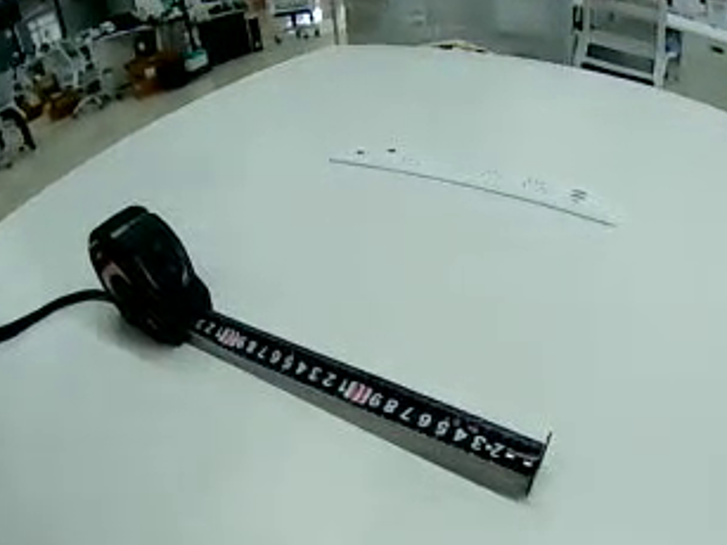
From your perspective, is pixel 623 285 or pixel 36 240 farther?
pixel 36 240

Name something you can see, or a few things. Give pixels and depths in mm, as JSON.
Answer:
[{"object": "white power strip", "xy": [486, 181], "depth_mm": 465}, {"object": "black tape measure", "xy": [152, 268], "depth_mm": 296}]

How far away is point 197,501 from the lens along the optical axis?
22.3cm

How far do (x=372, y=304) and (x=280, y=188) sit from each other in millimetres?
210

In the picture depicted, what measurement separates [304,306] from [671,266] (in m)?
0.283

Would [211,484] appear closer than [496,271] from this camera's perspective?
Yes

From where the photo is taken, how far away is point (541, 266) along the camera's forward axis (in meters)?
0.351

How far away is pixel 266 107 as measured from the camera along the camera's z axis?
73.6 centimetres

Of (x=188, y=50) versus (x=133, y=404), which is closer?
(x=133, y=404)

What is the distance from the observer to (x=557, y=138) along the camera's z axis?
0.552m

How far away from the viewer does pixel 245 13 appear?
479.7cm

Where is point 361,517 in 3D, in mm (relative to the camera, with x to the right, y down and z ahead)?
(-1, 111, 209)

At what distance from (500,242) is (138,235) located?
10.18 inches

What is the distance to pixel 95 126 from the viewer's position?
3.830 metres

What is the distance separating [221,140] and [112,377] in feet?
1.367

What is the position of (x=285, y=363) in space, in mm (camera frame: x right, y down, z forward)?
(-45, 52, 282)

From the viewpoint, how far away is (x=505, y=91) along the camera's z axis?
0.714m

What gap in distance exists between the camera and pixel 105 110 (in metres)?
4.300
